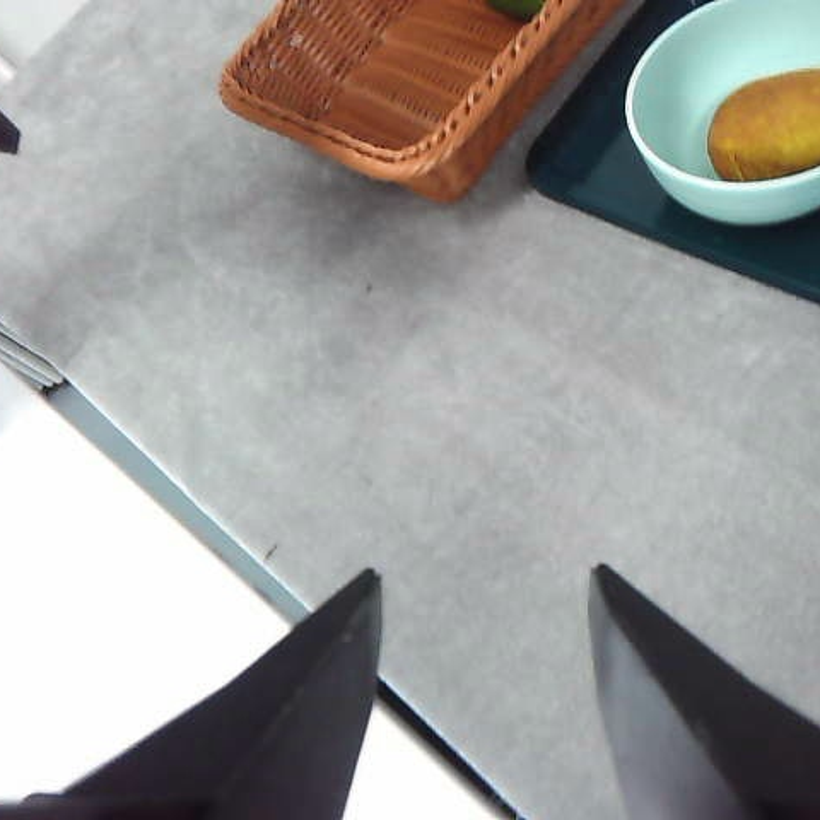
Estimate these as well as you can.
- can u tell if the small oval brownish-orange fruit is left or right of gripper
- right
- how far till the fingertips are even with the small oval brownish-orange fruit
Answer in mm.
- 263 mm
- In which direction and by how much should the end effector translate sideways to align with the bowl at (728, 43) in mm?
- 122 mm right
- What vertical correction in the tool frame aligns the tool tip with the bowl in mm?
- 102 mm up
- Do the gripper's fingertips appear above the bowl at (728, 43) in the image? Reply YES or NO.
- NO
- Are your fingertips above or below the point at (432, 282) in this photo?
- below
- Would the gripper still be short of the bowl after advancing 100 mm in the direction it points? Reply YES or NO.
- YES
